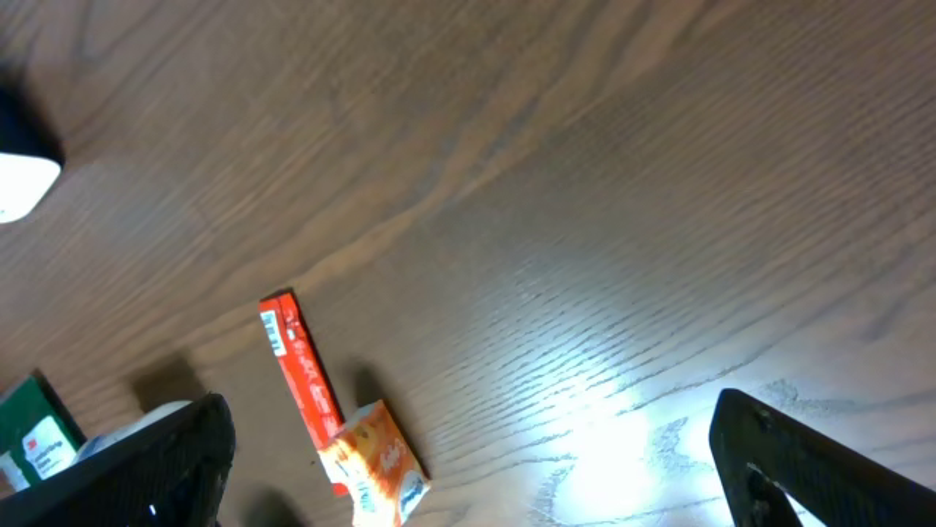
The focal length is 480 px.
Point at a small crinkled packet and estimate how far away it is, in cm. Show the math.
Pixel: (369, 456)
Edge pixels: (345, 485), (412, 451)
Size in pixels = √((412 - 345)² + (485 - 451)²) = 75 px
Physical size ≈ 5.0 cm
Distance from the camera = focal length × physical size / size in pixels = 480 × 5.0 / 75 = 32.0 cm
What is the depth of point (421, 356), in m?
0.320
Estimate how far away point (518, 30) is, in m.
0.256
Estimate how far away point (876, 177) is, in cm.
22.6
